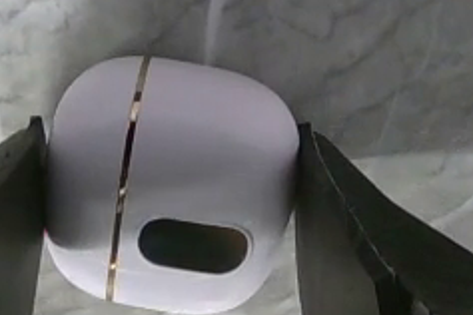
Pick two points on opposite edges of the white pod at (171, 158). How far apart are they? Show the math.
True span ~ 4.6 cm
Opposite edges: (157, 310), (181, 62)
Span in pixels = sqrt((181 - 157)**2 + (310 - 62)**2) = 249 px
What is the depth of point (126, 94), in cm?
13.1
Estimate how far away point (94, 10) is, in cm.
13.9
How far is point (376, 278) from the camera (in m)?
0.079
